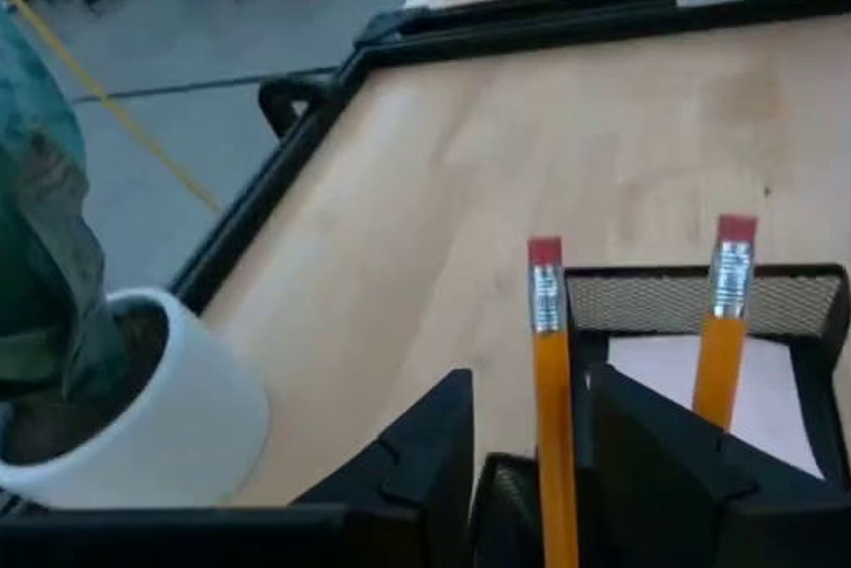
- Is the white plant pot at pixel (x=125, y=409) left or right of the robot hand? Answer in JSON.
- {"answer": "left"}
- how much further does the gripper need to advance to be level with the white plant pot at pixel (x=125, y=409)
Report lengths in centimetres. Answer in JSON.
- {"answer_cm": 9.0}
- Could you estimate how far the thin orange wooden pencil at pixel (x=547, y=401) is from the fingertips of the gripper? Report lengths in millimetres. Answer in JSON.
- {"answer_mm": 7}
